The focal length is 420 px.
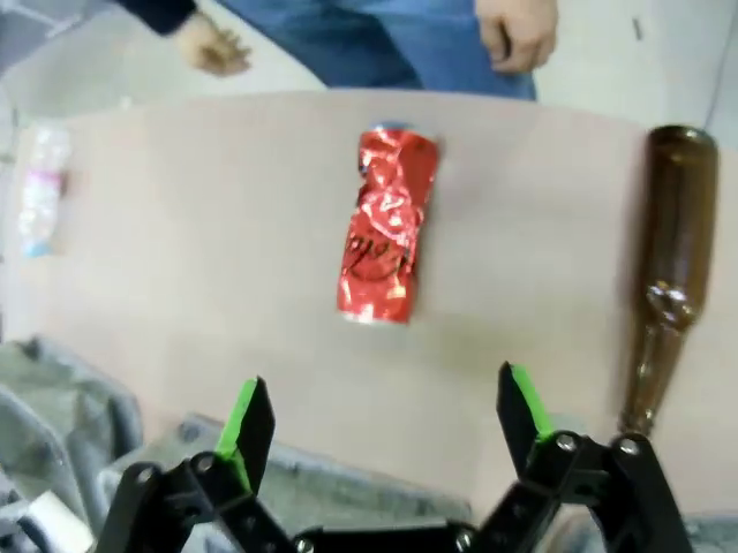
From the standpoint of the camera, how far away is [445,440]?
24.3cm

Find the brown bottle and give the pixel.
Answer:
(675, 230)

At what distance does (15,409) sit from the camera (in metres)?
0.299

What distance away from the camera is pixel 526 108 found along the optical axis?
226 millimetres

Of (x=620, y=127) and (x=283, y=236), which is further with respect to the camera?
(x=283, y=236)

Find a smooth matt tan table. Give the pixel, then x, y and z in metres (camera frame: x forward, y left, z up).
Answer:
(174, 265), at (0.331, 0.157, 0.020)

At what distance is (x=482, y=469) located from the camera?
23.2cm

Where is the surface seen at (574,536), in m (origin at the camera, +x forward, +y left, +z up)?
(0.206, -0.133, -0.154)

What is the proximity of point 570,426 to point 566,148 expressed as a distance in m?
0.161

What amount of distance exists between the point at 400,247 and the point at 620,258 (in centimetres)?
12.4

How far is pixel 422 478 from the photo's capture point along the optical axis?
0.248 meters

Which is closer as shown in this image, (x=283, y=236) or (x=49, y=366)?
(x=283, y=236)

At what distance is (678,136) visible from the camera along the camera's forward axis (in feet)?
0.559

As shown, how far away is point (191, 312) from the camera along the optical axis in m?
0.323

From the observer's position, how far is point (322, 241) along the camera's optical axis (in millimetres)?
278

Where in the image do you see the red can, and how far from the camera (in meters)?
[386,226], 0.221 meters

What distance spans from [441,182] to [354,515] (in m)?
0.216

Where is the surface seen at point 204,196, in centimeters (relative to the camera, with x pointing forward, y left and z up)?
(32.1, 12.7, 7.5)

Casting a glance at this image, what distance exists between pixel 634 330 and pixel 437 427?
0.427 feet

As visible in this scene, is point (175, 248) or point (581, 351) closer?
point (581, 351)
